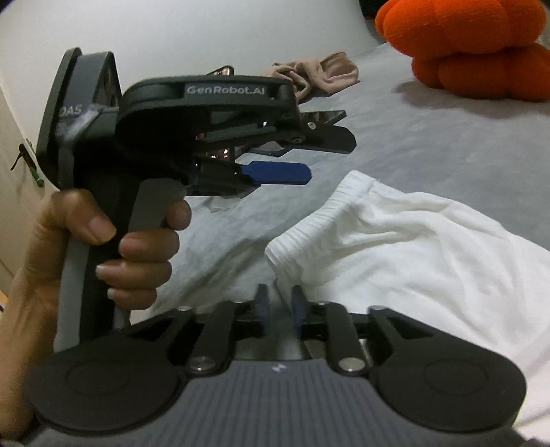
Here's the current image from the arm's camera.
- Find the depth of the surface at (x=195, y=354).
A: 1.3 in B: 8.6 in C: 4.6 in D: 2.4 in
- D: 2.4 in
- Is the white garment seen at (x=395, y=240) more distant from the camera than 10 in?
A: Yes B: No
- B: No
- Straight-line distance, the white garment seen at (x=395, y=240) to the surface at (x=145, y=77)?
A: 62.5 in B: 285.9 in C: 172.3 in D: 103.8 in
- A: 62.5 in
- camera to the surface at (x=469, y=339) distance pls
A: 1.9 in B: 3.9 in
- B: 3.9 in
